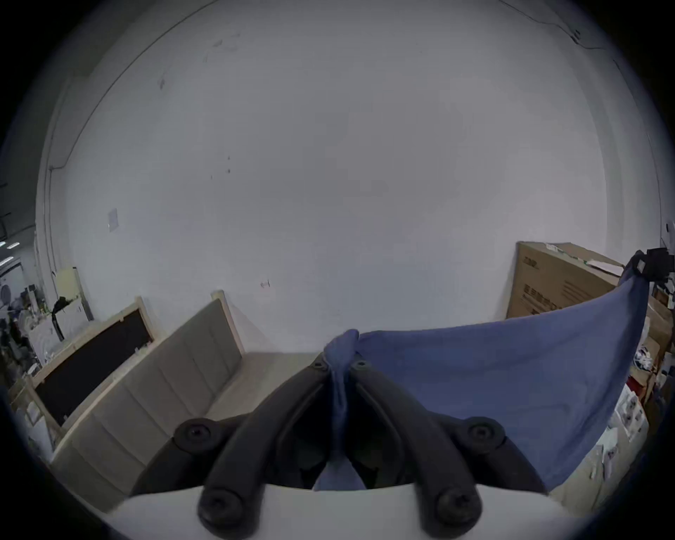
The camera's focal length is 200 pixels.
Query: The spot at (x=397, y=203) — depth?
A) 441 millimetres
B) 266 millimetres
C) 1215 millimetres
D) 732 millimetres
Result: D
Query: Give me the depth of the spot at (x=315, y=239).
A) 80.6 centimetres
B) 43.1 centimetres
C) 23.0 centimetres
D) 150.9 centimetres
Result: A
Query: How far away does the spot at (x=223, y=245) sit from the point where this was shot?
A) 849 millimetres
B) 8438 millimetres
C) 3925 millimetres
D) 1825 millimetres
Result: A
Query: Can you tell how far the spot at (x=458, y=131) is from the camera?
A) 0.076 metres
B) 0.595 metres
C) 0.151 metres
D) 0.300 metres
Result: B
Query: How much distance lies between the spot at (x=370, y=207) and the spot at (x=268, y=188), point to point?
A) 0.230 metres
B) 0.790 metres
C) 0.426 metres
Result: C
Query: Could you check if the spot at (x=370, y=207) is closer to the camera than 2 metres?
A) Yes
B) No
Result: A
